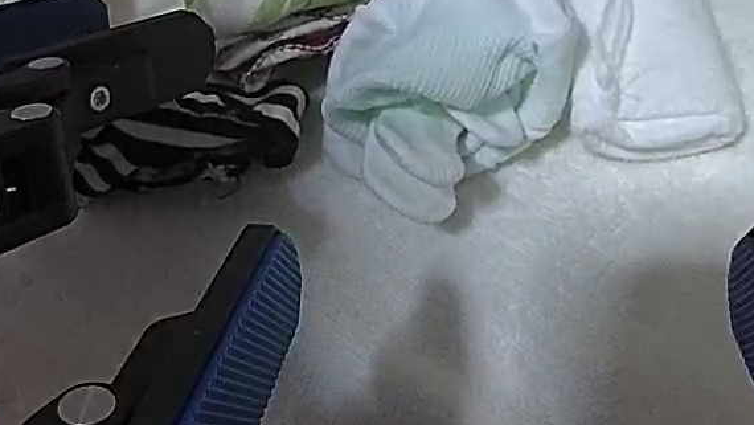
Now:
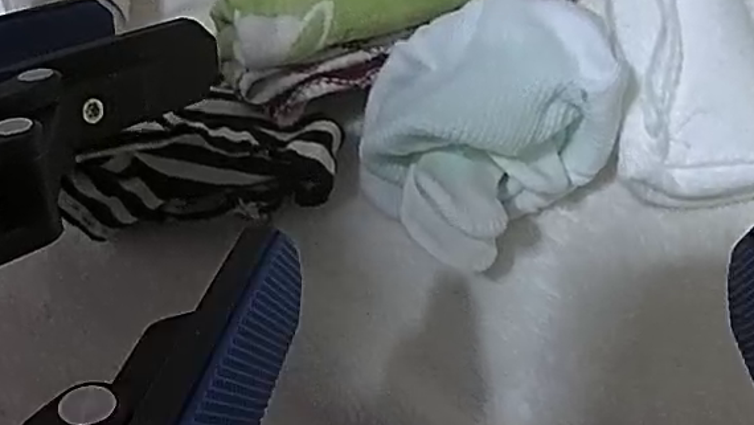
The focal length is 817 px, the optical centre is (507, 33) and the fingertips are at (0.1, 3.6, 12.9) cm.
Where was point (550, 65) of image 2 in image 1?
[504, 22]
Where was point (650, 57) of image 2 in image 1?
[601, 16]
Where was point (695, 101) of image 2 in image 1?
[645, 57]
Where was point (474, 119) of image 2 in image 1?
[431, 72]
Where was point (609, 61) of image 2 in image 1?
[559, 17]
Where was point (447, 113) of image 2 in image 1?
[405, 67]
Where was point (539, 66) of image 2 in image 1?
[492, 23]
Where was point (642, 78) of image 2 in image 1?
[593, 35]
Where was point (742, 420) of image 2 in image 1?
[700, 366]
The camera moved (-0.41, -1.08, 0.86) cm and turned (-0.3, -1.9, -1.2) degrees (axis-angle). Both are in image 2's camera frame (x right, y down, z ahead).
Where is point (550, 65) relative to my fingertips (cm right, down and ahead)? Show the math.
In image 1: (504, 22)
Lens distortion: small
Corrected for the turn = (504, 22) rotated by (0.3, 1.9, 1.2) degrees = (531, 18)
Parallax in y = 18 - 65 = -47 px
Pixels from centre = 18 - 33 = -15 px
Depth = (focal length * move down - pixels from centre * move ahead) / parallax = (817 * (-1.08) - (-15) * 0.86) / (-47) = (-882.36 - (-12.9)) / (-47) = -869.46 / (-47) = 18.5 cm
Right of the camera = (x - centre x) * depth / focal length = (550 - 507) * 18.5 / 817 = 1.0 cm
Down from the camera = (y - centre y) * depth / focal length = (65 - 33) * 18.5 / 817 = 0.7 cm
Offset = (right, down, depth) - fingertips = (1.0, 0.7, 18.5) - (0.1, 3.6, 12.9) = (0.9, -2.9, 5.6) cm
Between the fingers? no
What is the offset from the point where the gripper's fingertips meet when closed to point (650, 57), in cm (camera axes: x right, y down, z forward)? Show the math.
In image 1: (601, 16)
Lens distortion: small
Corrected for the turn = (601, 16) rotated by (0.3, 1.9, 1.2) degrees = (629, 14)
Parallax in y = 14 - 57 = -43 px
Pixels from centre = 14 - 33 = -19 px
Depth = (focal length * move down - pixels from centre * move ahead) / parallax = (817 * (-1.08) - (-19) * 0.86) / (-43) = (-882.36 - (-16.34)) / (-43) = -866.02 / (-43) = 20.1 cm
Right of the camera = (x - centre x) * depth / focal length = (650 - 507) * 20.1 / 817 = 3.5 cm
Down from the camera = (y - centre y) * depth / focal length = (57 - 33) * 20.1 / 817 = 0.6 cm
Offset = (right, down, depth) - fingertips = (3.5, 0.6, 20.1) - (0.1, 3.6, 12.9) = (3.4, -3.0, 7.2) cm
Between the fingers? no
